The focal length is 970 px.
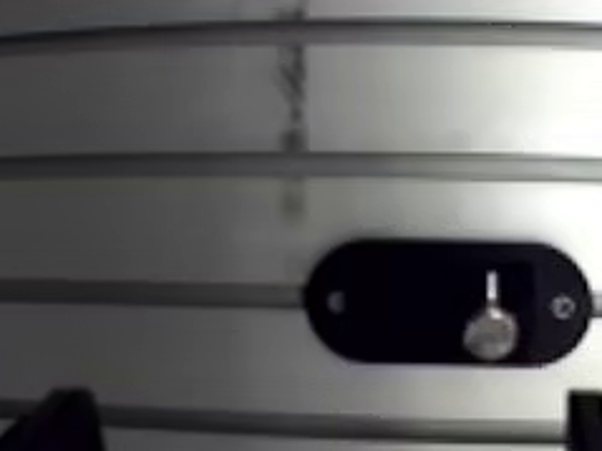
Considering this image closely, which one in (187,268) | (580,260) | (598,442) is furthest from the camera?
(187,268)

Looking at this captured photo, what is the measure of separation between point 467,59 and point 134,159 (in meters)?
0.14

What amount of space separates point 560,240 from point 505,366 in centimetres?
5.1

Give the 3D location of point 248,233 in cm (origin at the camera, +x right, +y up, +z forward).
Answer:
(-2.0, -0.3, 36.8)

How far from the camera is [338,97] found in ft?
1.18

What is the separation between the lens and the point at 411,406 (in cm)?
36.0

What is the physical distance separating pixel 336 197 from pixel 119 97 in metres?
0.10

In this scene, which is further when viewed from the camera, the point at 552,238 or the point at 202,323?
the point at 202,323

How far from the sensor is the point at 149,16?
372mm

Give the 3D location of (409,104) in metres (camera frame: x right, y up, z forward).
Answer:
(0.039, 0.045, 0.353)

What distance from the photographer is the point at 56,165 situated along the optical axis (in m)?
0.39

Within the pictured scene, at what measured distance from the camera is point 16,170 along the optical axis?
1.294 ft

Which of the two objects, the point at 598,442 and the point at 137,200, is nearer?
the point at 598,442

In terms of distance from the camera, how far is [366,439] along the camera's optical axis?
1.203 ft

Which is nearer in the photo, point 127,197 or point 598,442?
point 598,442

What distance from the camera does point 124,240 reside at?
378 millimetres

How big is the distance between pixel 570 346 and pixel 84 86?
0.699 feet

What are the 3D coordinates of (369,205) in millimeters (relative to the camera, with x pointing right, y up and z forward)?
(25, 7, 359)

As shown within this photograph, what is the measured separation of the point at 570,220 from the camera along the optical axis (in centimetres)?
34.4

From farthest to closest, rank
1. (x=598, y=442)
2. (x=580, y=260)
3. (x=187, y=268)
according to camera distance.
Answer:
(x=187, y=268)
(x=580, y=260)
(x=598, y=442)

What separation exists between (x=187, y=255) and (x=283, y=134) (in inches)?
2.33

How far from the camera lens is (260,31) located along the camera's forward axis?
36.9 cm

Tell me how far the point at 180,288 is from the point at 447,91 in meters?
0.13
